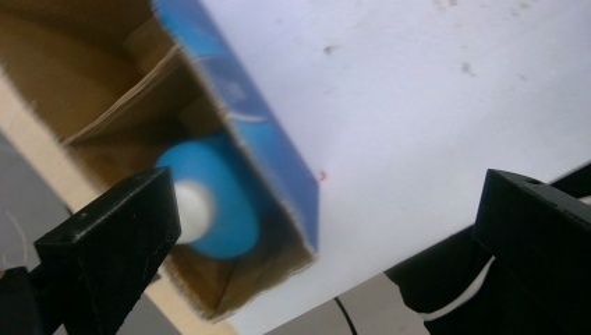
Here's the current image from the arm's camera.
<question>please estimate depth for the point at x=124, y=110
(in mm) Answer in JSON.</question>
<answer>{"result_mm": 194}</answer>
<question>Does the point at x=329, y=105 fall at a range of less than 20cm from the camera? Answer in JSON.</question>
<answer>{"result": false}</answer>
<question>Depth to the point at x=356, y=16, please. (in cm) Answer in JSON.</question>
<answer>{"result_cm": 30.4}</answer>
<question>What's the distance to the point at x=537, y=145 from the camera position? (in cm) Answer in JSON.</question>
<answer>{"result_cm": 32.7}</answer>
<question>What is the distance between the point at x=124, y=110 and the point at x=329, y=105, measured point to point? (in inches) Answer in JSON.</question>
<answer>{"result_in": 7.9}</answer>
